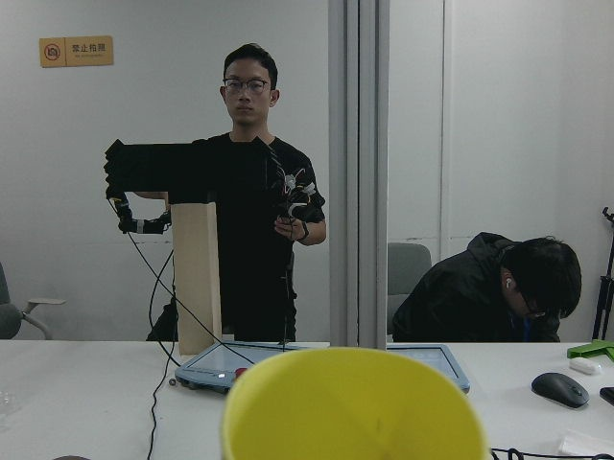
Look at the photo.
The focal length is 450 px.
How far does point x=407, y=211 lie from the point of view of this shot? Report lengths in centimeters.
239.4 cm

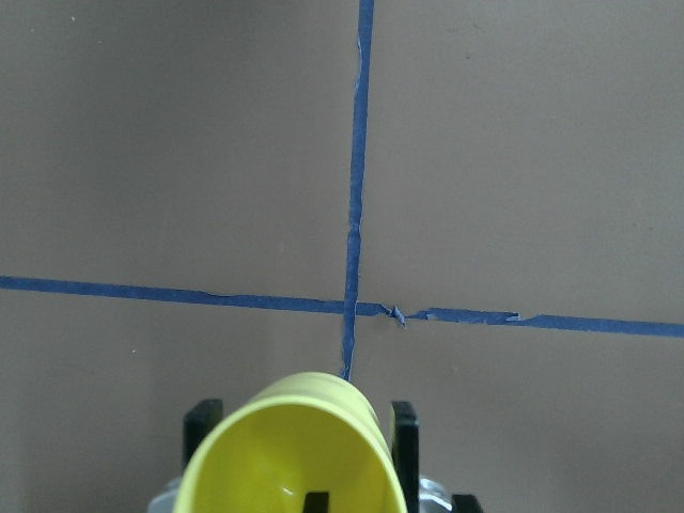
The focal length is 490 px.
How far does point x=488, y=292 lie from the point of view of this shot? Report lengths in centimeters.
36.6 cm

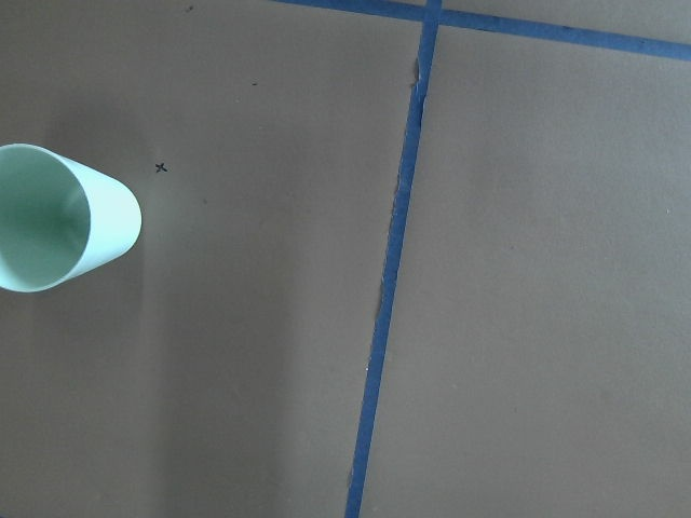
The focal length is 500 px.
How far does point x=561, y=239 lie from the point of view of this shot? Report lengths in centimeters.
33.3 cm

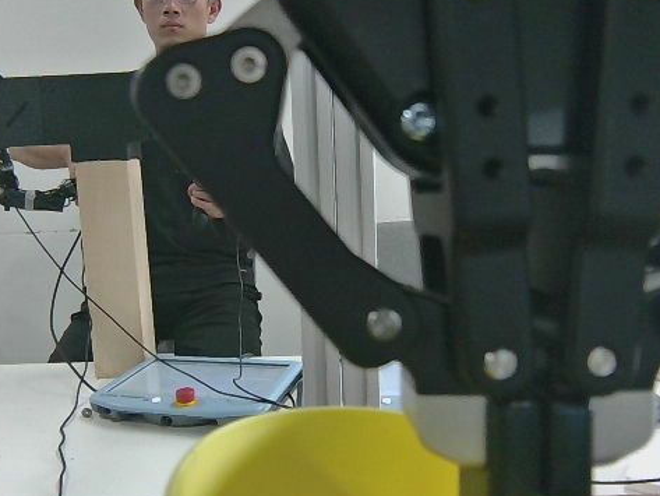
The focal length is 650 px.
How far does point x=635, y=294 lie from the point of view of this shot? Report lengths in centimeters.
11.9 cm

